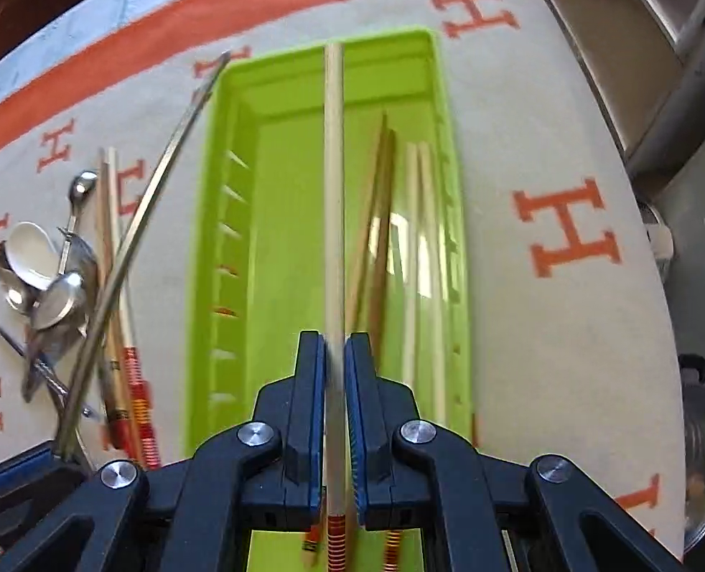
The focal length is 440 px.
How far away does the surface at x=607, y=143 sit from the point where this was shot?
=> 20.5 cm
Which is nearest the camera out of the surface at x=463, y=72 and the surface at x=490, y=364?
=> The surface at x=490, y=364
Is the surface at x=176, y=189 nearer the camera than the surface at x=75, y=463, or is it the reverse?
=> The surface at x=75, y=463
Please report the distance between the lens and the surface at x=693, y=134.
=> 52.5 cm
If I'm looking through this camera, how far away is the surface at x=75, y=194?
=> 27.8 cm
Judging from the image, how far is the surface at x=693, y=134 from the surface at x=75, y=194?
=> 82.3 cm
